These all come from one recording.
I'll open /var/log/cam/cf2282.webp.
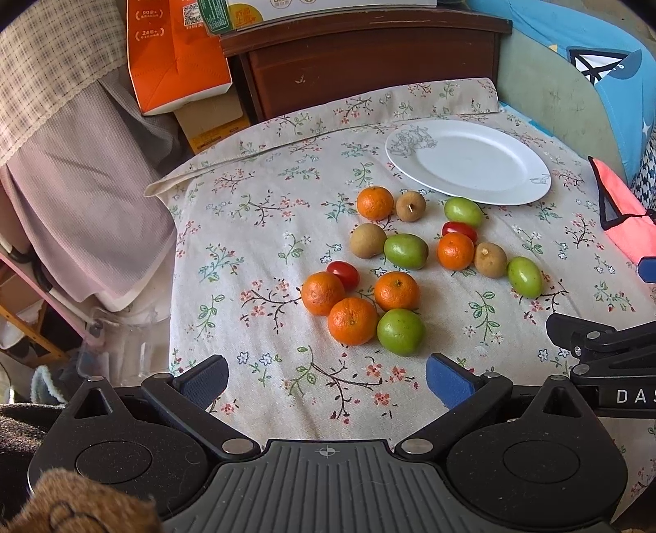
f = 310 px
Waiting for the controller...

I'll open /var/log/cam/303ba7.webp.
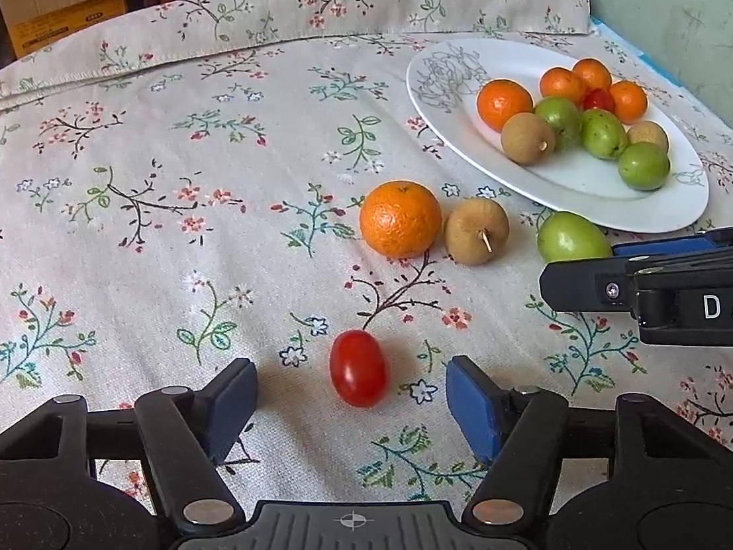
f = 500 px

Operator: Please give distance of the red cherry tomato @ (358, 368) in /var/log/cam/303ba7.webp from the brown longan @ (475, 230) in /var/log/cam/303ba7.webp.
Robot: roughly 76 mm
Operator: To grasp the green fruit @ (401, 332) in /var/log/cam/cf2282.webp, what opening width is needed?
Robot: Around 30 mm across.
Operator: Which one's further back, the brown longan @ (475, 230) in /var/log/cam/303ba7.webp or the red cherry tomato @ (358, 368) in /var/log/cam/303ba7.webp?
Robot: That would be the brown longan.
